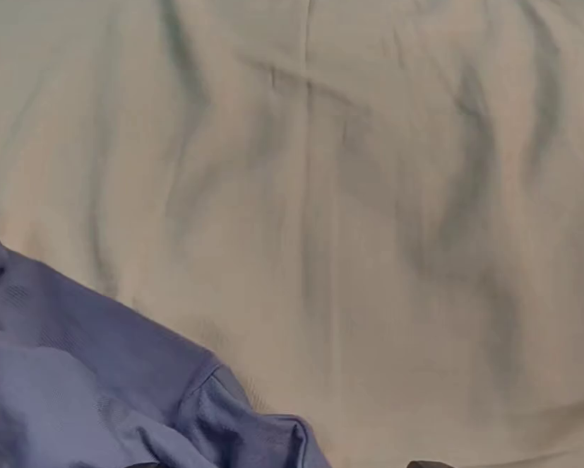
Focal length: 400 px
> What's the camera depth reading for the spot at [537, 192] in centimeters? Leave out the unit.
17.5
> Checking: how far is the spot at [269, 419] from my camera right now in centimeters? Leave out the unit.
11.5
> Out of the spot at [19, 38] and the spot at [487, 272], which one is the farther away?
spot at [19, 38]
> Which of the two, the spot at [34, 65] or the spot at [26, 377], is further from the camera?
spot at [34, 65]
